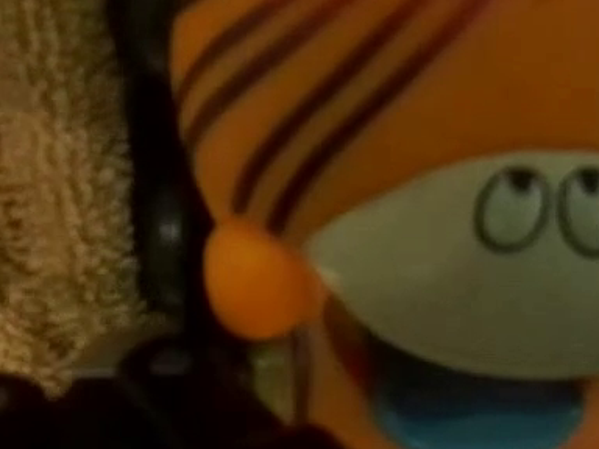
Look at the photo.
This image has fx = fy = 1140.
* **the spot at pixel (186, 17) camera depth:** 0.122 metres.
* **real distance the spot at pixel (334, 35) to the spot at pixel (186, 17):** 0.018 metres.
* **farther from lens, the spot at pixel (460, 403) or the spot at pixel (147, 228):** The spot at pixel (147, 228).
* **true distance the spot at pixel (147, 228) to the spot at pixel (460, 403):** 0.049 metres.
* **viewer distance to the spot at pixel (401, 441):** 0.138 metres.
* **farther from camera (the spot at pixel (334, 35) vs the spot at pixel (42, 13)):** The spot at pixel (42, 13).
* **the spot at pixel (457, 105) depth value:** 0.112 metres.
